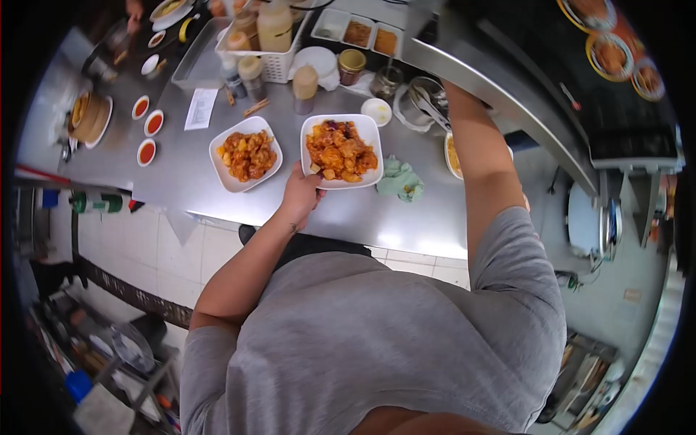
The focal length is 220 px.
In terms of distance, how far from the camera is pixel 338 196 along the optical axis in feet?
2.429

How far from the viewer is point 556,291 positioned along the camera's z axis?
0.136m

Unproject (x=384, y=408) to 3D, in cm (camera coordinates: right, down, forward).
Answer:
(2.4, 13.2, 11.5)

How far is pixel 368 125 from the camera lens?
0.409 meters

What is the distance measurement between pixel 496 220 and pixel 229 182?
1.551 ft

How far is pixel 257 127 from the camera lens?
0.431 meters

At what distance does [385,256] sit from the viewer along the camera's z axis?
1.427 m

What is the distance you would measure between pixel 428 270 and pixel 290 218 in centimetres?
146.4

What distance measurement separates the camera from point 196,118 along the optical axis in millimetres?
418

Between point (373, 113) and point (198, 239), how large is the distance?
50.71 inches

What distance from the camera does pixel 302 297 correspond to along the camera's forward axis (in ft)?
0.722

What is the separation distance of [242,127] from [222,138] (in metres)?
0.054

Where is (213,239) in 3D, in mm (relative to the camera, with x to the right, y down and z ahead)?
(-869, 106, 1207)

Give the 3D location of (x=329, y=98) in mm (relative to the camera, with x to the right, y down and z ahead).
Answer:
(-58, -327, 516)

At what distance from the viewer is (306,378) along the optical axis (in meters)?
0.147

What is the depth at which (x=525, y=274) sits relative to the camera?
160mm
